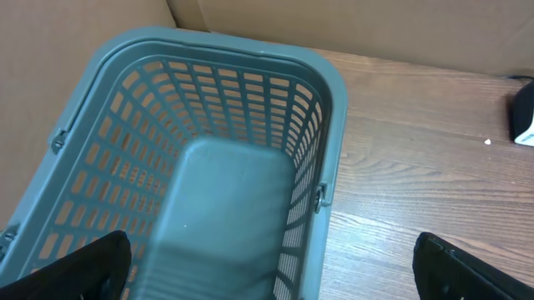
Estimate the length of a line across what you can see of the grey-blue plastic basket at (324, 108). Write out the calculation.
Physical span ~ 27.6 cm
Opposite edges: (45, 155), (335, 180)
Span in pixels = sqrt((335 - 45)**2 + (180 - 155)**2) = 291 px
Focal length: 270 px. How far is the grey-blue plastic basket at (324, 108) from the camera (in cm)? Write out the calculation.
Distance from the camera = focal length * physical span / span in pixels = 270 * 27.6 / 291 = 25.6 cm
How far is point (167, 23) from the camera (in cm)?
73.2
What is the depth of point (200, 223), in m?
0.500
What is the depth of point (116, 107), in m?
0.356
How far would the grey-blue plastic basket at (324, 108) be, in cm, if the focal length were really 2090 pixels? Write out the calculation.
Distance from the camera = focal length * physical span / span in pixels = 2090 * 27.6 / 291 = 198.2 cm
